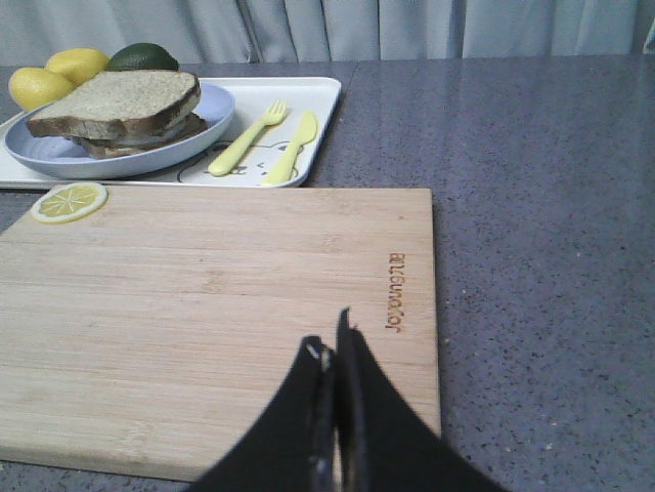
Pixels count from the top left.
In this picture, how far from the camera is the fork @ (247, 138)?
Roughly 51.2 cm

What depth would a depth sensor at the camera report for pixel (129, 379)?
Roughly 27.1 cm

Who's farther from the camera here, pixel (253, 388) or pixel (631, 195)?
Pixel (631, 195)

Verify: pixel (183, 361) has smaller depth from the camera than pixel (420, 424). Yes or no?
No

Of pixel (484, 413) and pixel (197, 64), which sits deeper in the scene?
Pixel (197, 64)

